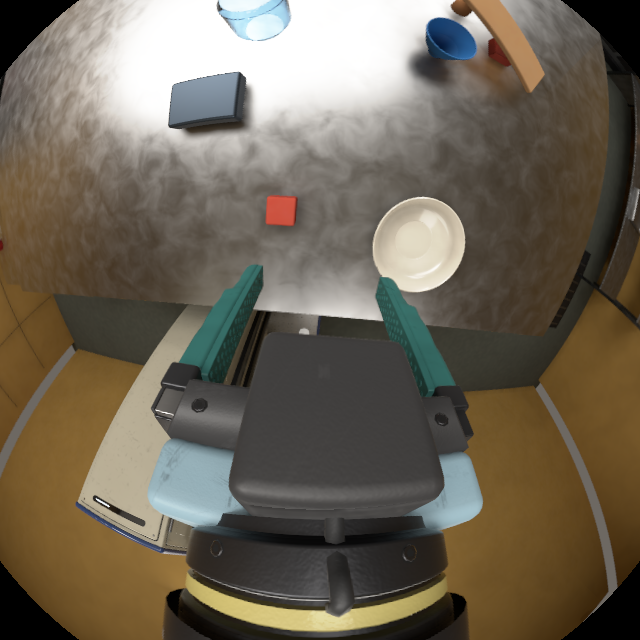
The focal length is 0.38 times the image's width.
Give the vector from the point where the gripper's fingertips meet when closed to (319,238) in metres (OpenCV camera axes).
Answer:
(-0.002, -0.123, 0.263)

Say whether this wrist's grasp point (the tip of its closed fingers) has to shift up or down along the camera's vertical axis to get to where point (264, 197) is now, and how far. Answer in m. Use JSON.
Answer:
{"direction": "up", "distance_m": 0.190}

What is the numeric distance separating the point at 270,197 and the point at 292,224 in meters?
0.060

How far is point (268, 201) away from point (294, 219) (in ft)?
0.178

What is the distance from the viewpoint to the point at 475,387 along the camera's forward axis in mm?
2220

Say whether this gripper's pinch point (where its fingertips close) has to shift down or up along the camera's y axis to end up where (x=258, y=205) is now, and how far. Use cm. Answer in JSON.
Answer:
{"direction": "up", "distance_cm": 17.8}

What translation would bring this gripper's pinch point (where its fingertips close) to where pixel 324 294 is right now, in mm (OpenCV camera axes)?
(9, -25, 332)

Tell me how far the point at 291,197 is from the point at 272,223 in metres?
0.055

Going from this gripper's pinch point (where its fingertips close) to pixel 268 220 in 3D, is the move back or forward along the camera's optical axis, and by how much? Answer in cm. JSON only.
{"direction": "forward", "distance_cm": 21.4}

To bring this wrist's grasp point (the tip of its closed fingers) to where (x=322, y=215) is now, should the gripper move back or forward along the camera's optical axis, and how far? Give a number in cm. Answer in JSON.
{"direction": "forward", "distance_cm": 23.7}

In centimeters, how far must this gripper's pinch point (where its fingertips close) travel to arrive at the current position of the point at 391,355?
12.4

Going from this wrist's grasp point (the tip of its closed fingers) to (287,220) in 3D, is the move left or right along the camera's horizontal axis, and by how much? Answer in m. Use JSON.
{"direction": "left", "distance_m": 0.055}

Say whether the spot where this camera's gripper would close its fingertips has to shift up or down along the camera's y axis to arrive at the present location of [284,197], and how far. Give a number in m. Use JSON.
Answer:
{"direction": "up", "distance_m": 0.174}

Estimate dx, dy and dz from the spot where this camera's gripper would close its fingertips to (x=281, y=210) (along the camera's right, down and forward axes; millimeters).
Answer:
(-65, -155, 204)

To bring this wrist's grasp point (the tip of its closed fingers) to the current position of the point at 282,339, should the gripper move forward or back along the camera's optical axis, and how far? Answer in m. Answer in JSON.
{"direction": "back", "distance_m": 0.118}

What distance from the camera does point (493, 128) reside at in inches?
10.73

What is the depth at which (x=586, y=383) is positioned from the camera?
1.445m

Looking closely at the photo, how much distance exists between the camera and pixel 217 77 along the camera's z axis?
0.217m

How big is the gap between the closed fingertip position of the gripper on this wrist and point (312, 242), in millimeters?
292

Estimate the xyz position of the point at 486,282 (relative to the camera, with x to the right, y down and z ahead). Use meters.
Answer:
(0.392, -0.088, 0.471)
